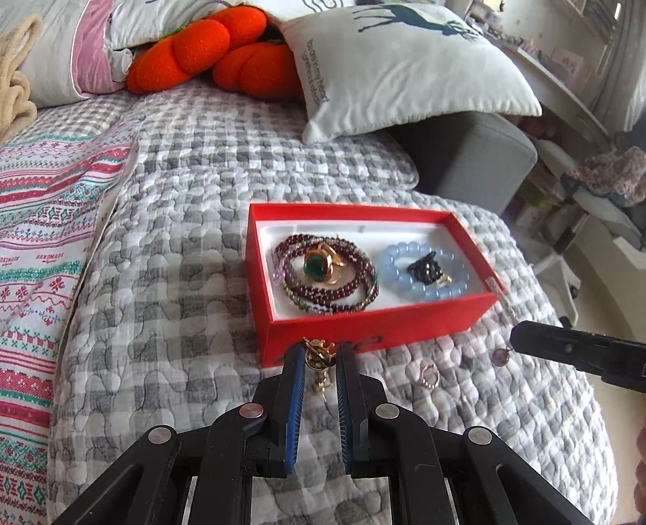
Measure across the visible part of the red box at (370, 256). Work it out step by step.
Actual size ≈ 10.7 cm
Opposite edges: (363, 205), (384, 348)
Size in pixels = sqrt((384 - 363)^2 + (348 - 205)^2) = 145 px
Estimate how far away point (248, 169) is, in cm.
33.0
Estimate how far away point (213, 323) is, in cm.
19.1
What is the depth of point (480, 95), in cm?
34.5
